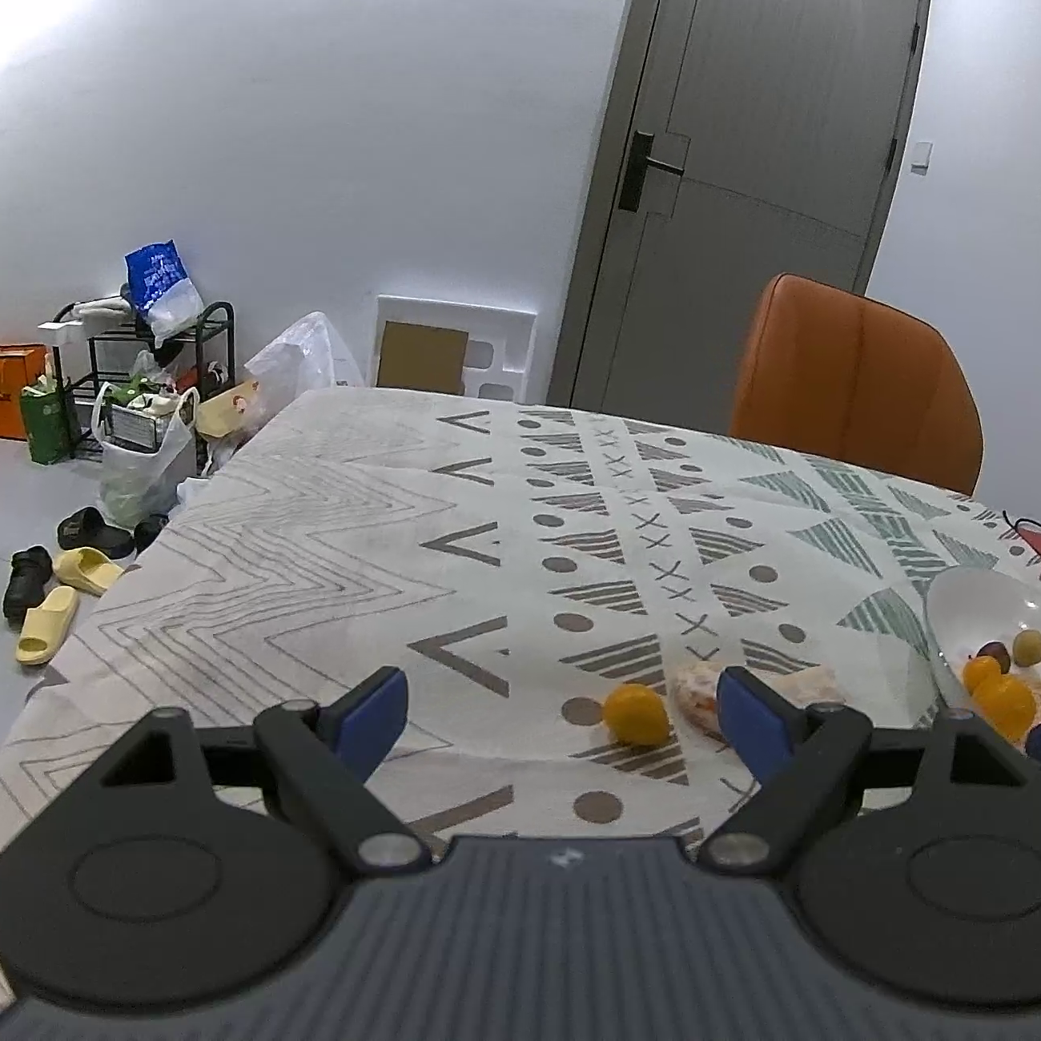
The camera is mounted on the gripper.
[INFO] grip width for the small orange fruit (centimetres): 2.5
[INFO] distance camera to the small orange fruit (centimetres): 22.6
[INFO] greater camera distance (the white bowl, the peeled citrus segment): white bowl
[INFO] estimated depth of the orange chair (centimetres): 78.4
